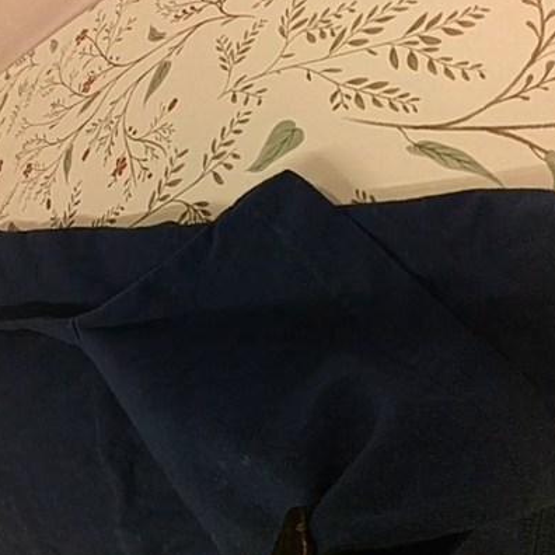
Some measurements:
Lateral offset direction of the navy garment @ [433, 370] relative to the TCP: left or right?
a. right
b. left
a
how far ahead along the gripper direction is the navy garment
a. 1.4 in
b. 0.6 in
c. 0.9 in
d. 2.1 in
d
